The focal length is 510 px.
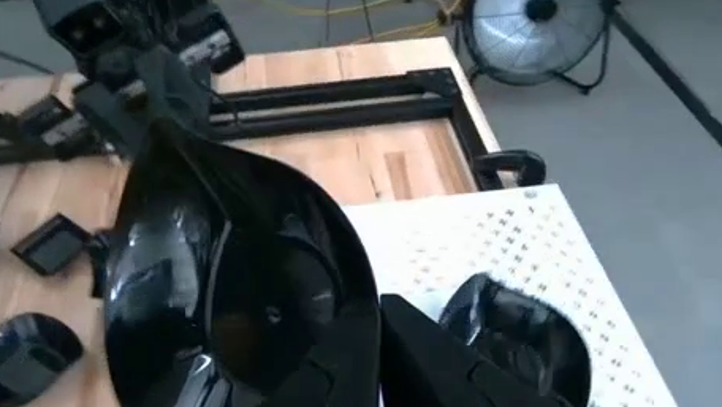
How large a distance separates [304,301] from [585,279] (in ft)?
0.892

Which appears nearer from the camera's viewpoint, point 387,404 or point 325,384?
point 325,384

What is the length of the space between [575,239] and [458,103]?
1.097ft

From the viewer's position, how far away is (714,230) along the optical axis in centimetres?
167.0

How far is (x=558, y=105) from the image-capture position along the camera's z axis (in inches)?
82.34

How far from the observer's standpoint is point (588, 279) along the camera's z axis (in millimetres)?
342

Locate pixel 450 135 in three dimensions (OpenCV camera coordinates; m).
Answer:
(0.109, -0.084, 0.647)

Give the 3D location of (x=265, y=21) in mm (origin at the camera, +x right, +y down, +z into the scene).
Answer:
(-469, -882, 2501)

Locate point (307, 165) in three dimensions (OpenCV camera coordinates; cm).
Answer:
(-6.4, -4.5, 61.0)

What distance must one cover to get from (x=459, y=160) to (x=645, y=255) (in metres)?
1.252

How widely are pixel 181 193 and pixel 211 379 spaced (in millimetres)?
50

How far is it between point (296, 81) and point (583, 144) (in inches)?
59.63

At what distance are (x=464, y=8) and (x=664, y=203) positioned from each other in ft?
3.173

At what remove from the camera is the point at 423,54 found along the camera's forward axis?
2.496ft

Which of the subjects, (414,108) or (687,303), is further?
(687,303)

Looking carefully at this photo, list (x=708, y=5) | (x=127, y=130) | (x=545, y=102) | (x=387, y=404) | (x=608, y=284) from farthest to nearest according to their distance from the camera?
(x=708, y=5), (x=545, y=102), (x=127, y=130), (x=608, y=284), (x=387, y=404)

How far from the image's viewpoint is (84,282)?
0.499 metres

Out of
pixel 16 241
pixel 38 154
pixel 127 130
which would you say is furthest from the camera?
pixel 38 154

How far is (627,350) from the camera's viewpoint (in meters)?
0.308

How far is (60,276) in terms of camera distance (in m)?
0.504

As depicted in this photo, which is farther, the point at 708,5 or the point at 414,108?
the point at 708,5

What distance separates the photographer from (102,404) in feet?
1.369

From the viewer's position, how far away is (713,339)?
4.619ft
